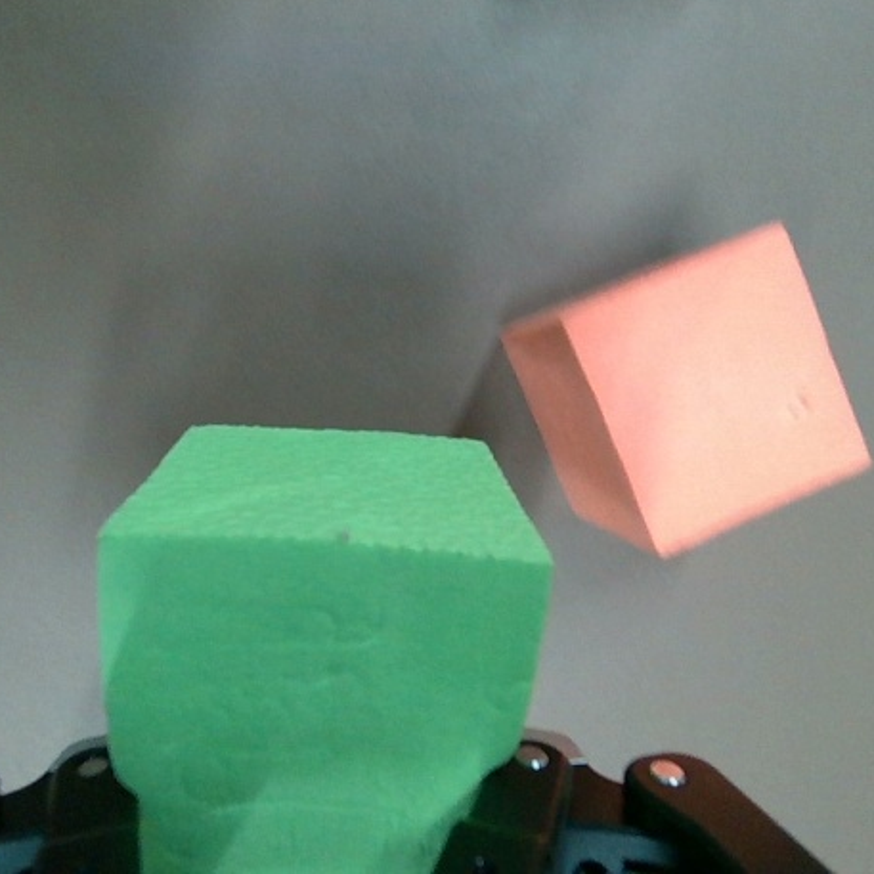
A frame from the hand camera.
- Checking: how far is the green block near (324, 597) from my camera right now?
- About 9.4 cm from the camera.
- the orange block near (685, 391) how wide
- My estimate is 7.7 cm.
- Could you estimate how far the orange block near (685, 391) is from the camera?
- The orange block near (685, 391) sits about 17.7 cm away.
